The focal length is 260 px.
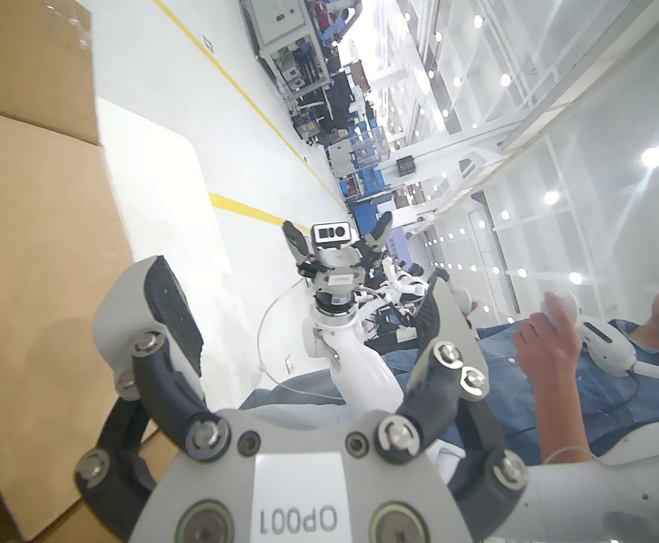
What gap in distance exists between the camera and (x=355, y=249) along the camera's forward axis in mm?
365

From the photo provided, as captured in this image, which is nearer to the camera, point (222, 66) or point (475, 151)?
point (222, 66)

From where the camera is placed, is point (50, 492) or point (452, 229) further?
point (452, 229)

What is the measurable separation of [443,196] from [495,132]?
2048 mm

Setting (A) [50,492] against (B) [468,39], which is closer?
(A) [50,492]

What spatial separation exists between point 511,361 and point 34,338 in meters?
0.820

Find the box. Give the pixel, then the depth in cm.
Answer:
(39, 243), 13.2 cm

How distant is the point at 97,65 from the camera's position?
3.199ft

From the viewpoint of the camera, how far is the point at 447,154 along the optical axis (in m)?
6.649

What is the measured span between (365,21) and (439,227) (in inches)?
235.09

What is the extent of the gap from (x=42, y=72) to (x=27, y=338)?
0.177 metres

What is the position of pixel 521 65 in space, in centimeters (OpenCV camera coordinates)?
(378.5, -401.5, 485.1)

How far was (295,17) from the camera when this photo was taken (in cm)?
325.8

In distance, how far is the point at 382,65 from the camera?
6.918 meters

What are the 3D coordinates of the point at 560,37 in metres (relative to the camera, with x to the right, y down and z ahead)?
(3.804, -3.806, 3.861)

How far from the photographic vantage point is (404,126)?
7.491 m

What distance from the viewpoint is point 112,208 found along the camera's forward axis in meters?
0.186

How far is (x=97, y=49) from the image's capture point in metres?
0.981
